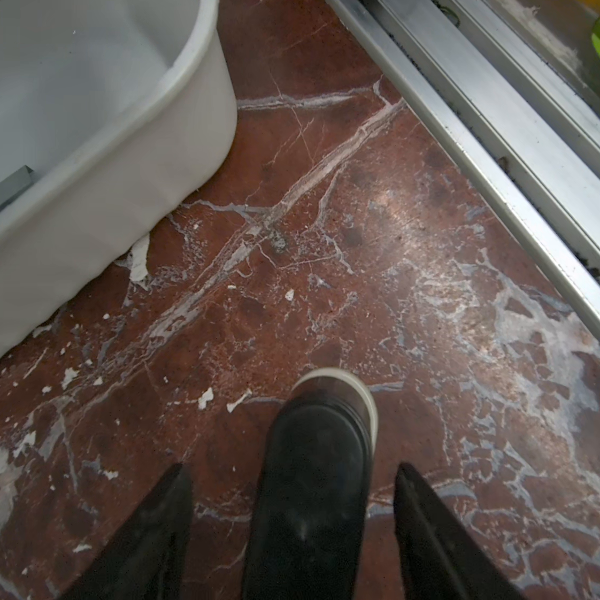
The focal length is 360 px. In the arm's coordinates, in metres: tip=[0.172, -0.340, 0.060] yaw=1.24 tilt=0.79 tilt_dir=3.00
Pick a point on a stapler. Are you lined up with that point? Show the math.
Stapler: at (317, 513)
Going straight down, the gripper lands at: (289, 485)
Offset right in the image ≈ 0.009 m
Offset up in the image ≈ -0.003 m
Image right, in the arm's axes = (cos(yaw), sin(yaw)) = (cos(1.24), sin(1.24)) = (0.325, 0.946)
Image up, in the arm's axes = (-sin(yaw), cos(yaw)) = (-0.946, 0.325)
Move = offset right * image right + offset up * image up = 0.009 * (0.325, 0.946) + (-0.003) * (-0.946, 0.325) = (0.006, 0.008) m
Target = tip + move = (0.172, -0.340) + (0.006, 0.008) = (0.178, -0.332) m
Distance to move = sqrt(0.006^2 + 0.008^2) = 0.010 m
Lined up (within 0.02 m)? 0.010 < 0.02, so yes
